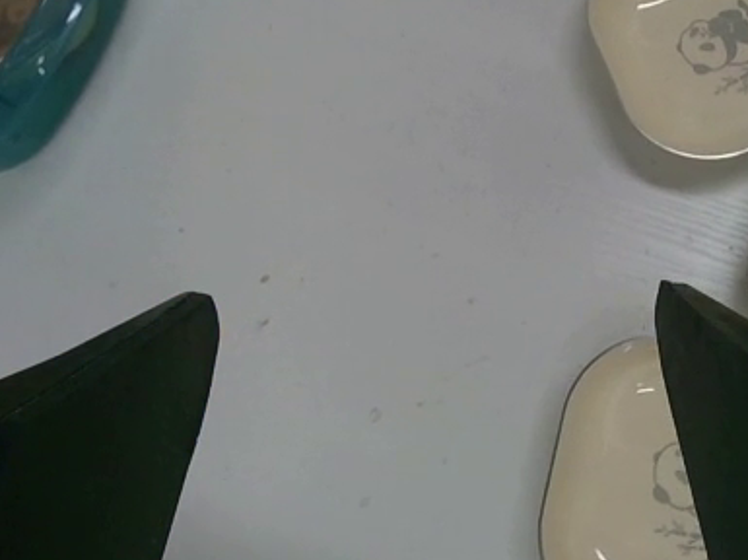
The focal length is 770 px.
<question>Splitting the image down the middle, would the right piece hold less or more of the panda drawing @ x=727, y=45 than the left piece?
A: more B: less</question>
<answer>A: more</answer>
<question>If you push the panda drawing sideways from its left side, as seen from the camera, does it move toward the gripper or away from the gripper?
A: away from the gripper B: toward the gripper</question>
<answer>A: away from the gripper</answer>
